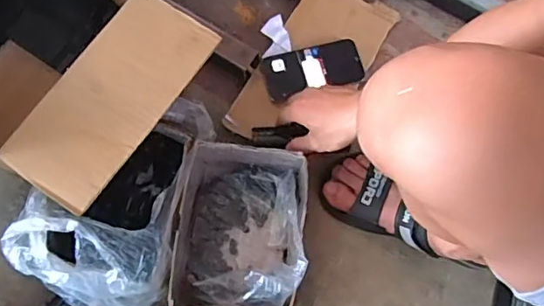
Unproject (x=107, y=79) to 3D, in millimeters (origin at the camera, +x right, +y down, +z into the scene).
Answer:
(-192, -86, 610)

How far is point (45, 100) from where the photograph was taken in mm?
608

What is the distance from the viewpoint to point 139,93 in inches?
23.73

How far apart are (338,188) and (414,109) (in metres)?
0.398

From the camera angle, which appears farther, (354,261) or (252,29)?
(252,29)

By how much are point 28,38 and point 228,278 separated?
46.3cm

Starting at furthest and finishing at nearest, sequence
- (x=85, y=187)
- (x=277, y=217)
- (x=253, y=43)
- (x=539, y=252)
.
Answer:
(x=253, y=43)
(x=277, y=217)
(x=85, y=187)
(x=539, y=252)

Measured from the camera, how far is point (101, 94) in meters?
0.605

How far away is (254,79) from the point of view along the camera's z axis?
77.0cm

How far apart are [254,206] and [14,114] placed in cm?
36.3

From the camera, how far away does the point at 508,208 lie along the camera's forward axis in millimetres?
323

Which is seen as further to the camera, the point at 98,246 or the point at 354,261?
the point at 354,261

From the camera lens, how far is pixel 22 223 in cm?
58.9

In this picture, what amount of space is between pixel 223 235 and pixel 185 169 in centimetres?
12.8

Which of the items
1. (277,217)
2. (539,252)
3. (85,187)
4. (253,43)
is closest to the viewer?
(539,252)

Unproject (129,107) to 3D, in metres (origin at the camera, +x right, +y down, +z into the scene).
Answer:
(-0.163, -0.051, 0.598)

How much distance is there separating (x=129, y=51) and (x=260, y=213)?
0.270 meters

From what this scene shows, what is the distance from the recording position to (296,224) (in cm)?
63.5

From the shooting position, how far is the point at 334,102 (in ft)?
2.044

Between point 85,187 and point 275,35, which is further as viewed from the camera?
point 275,35

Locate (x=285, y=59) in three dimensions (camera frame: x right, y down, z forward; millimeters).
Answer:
(19, -136, 764)

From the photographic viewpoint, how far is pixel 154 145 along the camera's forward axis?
734mm

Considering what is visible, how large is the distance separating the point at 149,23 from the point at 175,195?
0.210 m
